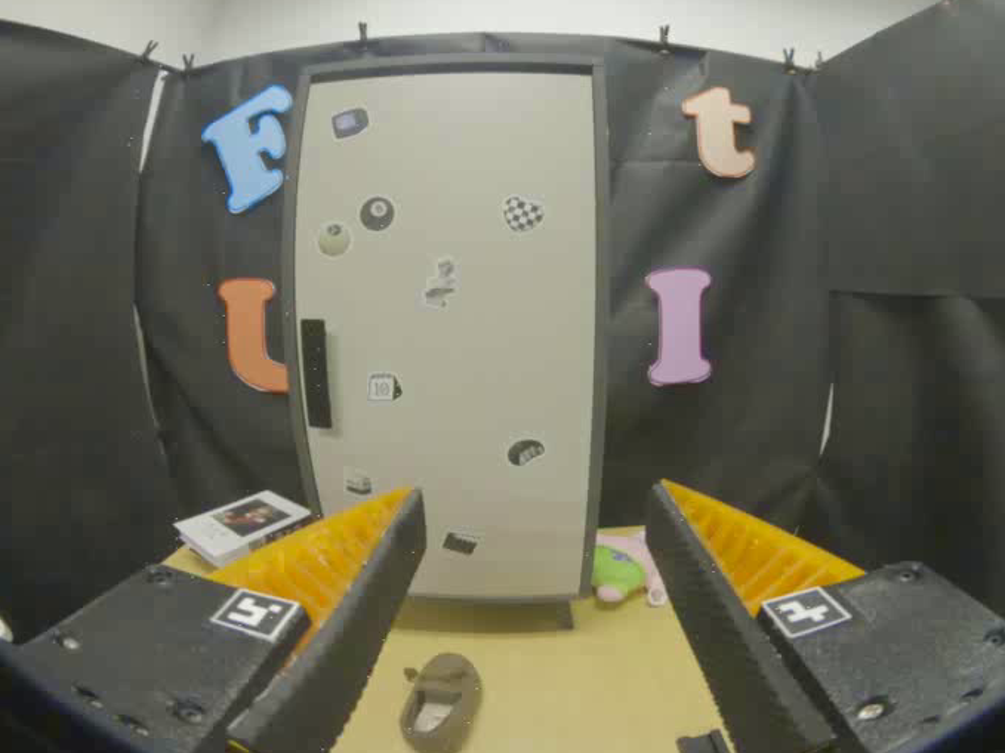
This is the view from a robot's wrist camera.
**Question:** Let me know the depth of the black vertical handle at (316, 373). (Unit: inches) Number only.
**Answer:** 21.7

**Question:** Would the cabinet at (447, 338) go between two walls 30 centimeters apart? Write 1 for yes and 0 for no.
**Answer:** 0

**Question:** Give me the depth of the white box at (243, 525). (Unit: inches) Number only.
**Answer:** 28.5

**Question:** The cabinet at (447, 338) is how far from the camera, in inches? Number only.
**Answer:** 22.1

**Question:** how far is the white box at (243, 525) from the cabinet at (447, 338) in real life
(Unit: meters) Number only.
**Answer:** 0.629

